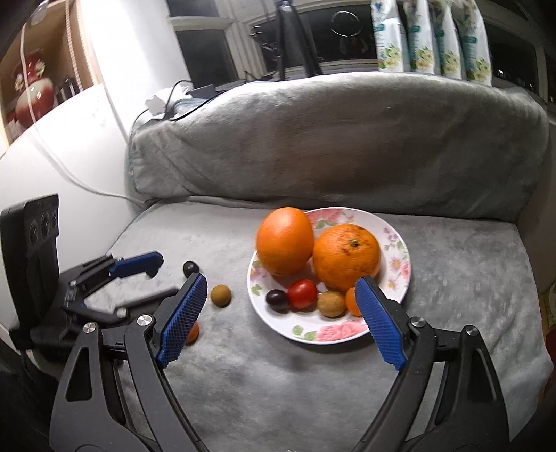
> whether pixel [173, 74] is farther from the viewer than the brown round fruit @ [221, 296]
Yes
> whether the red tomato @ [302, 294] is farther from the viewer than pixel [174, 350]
Yes
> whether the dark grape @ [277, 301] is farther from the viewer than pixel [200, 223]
No
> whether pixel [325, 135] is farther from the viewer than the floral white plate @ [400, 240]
Yes
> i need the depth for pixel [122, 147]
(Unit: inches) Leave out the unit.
17.4
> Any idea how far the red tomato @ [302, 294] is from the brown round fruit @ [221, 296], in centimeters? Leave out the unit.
10.2
